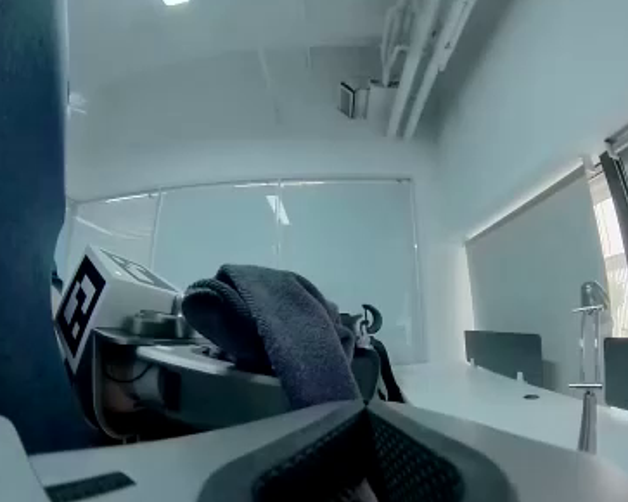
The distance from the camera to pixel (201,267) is 2223 mm.
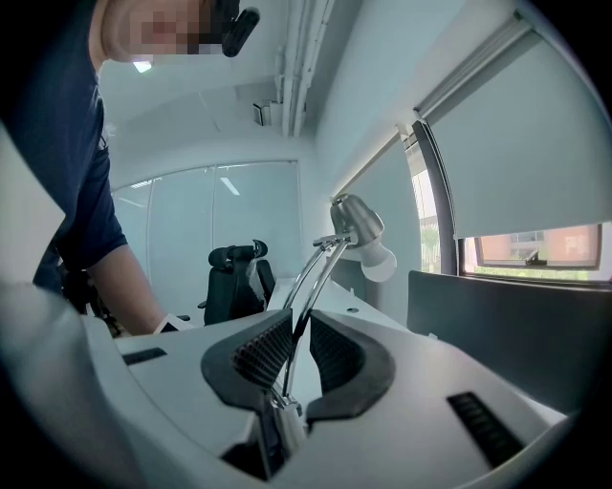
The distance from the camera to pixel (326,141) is 1451 mm.
